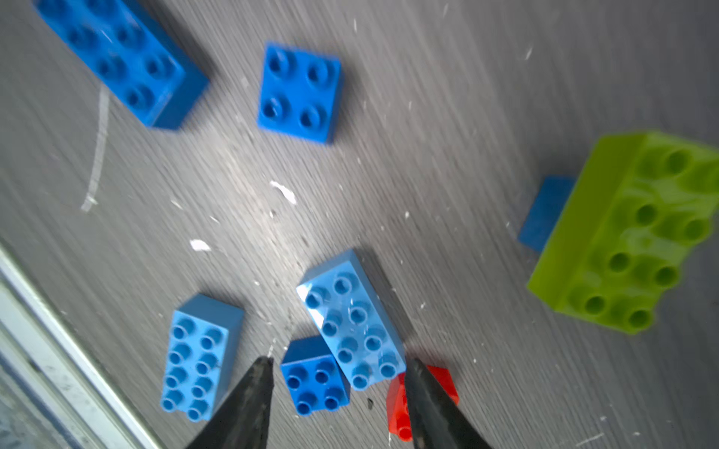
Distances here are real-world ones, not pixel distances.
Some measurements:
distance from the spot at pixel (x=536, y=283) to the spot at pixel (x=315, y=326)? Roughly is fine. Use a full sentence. A straight line from the spot at pixel (x=536, y=283) to the spot at pixel (x=315, y=326) would be 11 cm long.
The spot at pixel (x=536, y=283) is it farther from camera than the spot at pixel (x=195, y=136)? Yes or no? No.
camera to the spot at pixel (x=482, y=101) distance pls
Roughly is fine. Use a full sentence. The camera's distance to the spot at pixel (x=482, y=101) comes out to 11 cm.
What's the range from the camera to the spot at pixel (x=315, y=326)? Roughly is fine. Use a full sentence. The camera is separated from the spot at pixel (x=315, y=326) by 15 cm.
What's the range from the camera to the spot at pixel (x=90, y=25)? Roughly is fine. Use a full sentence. The spot at pixel (x=90, y=25) lies at roughly 11 cm from the camera.
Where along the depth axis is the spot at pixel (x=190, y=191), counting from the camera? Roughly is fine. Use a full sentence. The spot at pixel (x=190, y=191) lies at roughly 14 cm from the camera.
